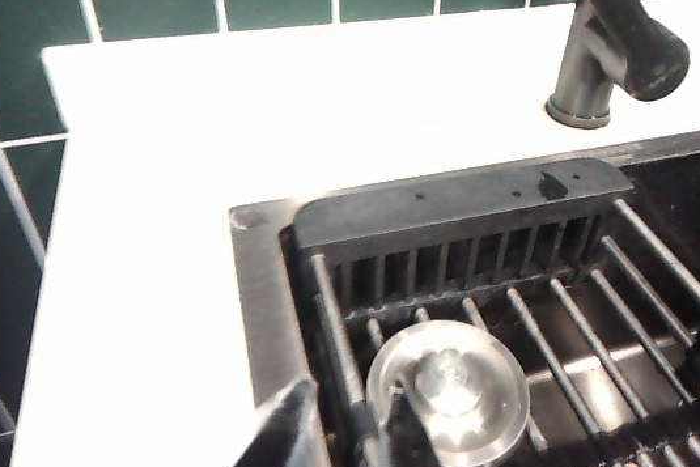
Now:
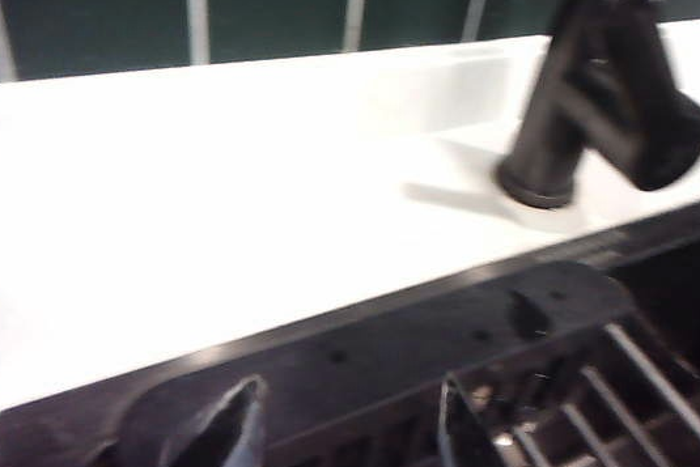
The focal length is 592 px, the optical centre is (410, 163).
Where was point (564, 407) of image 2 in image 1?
[594, 273]
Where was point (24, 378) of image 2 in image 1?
[240, 195]
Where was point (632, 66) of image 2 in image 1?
[611, 2]
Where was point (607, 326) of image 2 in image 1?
[616, 201]
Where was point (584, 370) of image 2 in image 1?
[604, 240]
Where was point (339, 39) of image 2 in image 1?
[430, 6]
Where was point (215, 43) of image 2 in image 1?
[346, 9]
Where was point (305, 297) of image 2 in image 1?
[401, 169]
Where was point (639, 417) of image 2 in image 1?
[638, 267]
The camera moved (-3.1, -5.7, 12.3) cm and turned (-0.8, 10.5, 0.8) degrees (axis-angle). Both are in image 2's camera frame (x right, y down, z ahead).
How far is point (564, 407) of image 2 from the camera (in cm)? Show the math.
Match in image 1: (594, 273)
Lens distortion: small
Corrected for the turn = (594, 273) rotated by (0.8, -10.5, -0.8) degrees = (481, 259)
Disparity in y = 259 - 407 = -148 px
Pixels from centre = 259 - 163 = 96 px
Depth = (focal length * move down - pixels from centre * move ahead) / disparity = (592 * (-5.7) - 96 * 12.3) / (-148) = (-3374.4 - 1180.8) / (-148) = -4555.2 / (-148) = 30.8 cm
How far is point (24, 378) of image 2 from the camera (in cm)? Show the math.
Match in image 1: (240, 195)
Lens distortion: small
Corrected for the turn = (240, 195) rotated by (0.8, -10.5, -0.8) degrees = (115, 192)
Disparity in y = 192 - 378 = -186 px
Pixels from centre = 192 - 163 = 29 px
Depth = (focal length * move down - pixels from centre * move ahead) / disparity = (592 * (-5.7) - 29 * 12.3) / (-186) = (-3374.4 - 356.7) / (-186) = -3731.1 / (-186) = 20.1 cm
